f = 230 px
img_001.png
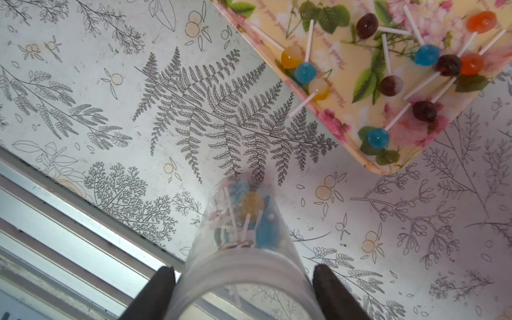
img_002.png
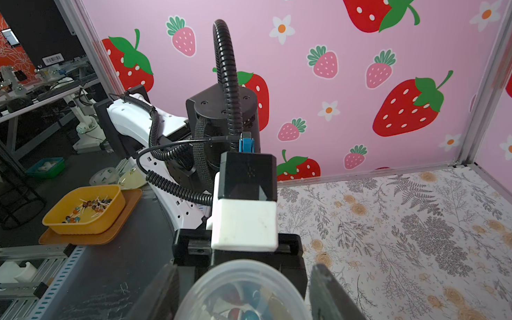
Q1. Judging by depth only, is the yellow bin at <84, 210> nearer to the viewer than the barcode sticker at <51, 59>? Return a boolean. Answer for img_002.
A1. false

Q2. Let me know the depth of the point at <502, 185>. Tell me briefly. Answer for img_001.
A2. About 206 mm.

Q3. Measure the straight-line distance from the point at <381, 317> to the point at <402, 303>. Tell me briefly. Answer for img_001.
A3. Around 21 mm, point to point.

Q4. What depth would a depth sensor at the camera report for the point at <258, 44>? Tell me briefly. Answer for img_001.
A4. Roughly 161 mm.

